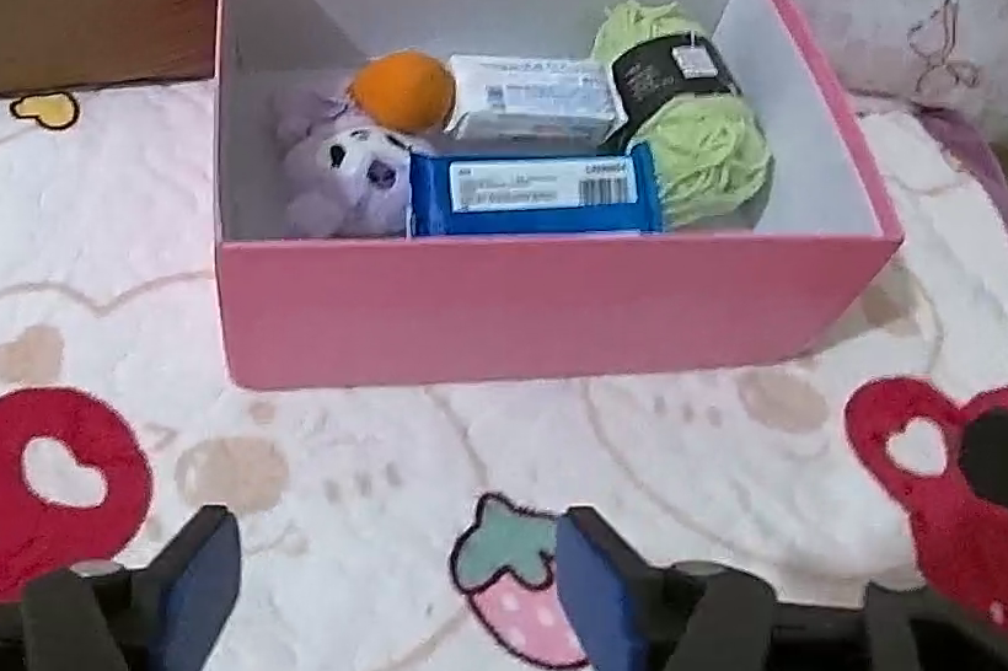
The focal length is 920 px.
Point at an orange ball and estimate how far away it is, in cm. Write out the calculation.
Location: (406, 90)
Edges: (360, 71), (451, 112)
Size in pixels = sqrt((451 - 360)^2 + (112 - 71)^2) = 100 px
Physical size ≈ 4.8 cm
Depth = focal length * physical size / size in pixels = 920 * 4.8 / 100 = 44.2 cm
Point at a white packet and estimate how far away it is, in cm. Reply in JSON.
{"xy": [529, 96], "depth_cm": 43.0}
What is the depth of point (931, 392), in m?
0.421
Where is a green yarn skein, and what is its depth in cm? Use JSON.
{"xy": [689, 121], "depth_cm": 41.7}
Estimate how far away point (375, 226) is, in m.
0.422
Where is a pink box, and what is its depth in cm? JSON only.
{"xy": [541, 305], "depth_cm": 35.6}
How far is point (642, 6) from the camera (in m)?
0.469
